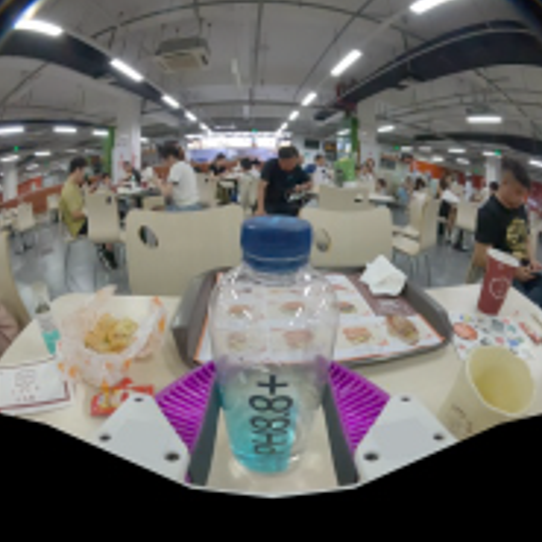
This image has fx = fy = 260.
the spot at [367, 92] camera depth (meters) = 4.42
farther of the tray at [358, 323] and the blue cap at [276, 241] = tray
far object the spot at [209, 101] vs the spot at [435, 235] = spot at [209, 101]
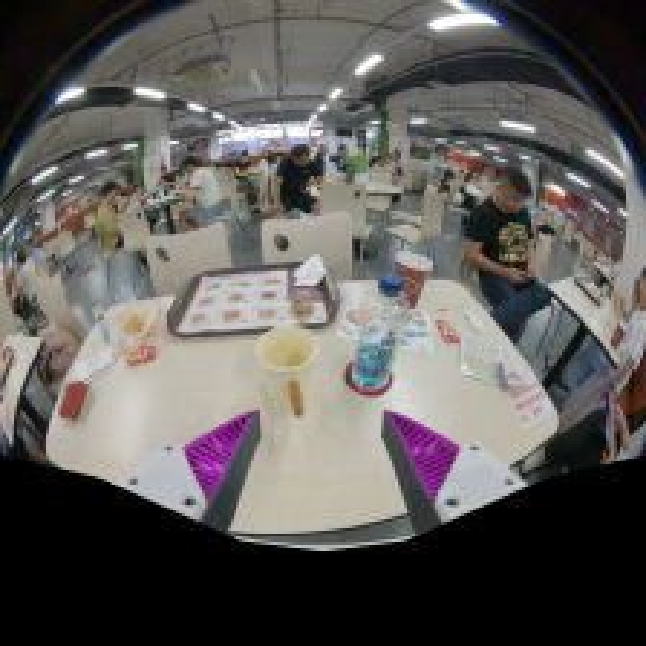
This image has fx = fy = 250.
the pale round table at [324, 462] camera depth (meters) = 0.32
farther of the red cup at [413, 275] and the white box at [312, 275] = white box
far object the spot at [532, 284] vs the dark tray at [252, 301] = spot at [532, 284]
